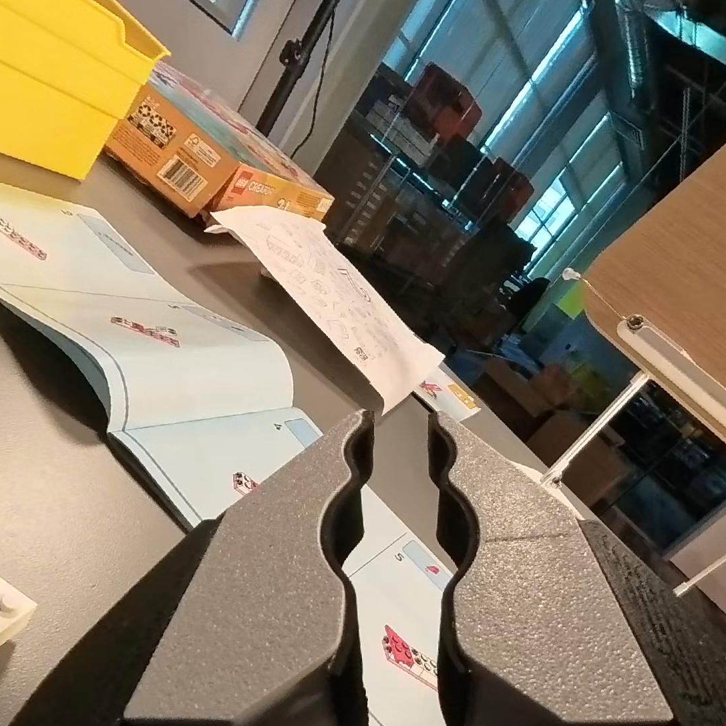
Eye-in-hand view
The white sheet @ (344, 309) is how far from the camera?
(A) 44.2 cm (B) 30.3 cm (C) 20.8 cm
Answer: A
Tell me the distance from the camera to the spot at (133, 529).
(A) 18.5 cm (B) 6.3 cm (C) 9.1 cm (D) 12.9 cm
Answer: A
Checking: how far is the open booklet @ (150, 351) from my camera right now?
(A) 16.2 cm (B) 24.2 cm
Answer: B
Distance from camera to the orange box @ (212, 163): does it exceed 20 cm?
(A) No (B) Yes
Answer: B
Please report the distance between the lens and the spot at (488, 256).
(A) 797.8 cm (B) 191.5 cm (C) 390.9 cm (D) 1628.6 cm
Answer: C
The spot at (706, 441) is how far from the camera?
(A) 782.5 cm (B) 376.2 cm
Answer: B
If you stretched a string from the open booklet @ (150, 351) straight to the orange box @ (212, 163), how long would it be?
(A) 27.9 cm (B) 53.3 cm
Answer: A
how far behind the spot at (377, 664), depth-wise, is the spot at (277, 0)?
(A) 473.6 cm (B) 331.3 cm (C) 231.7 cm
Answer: B
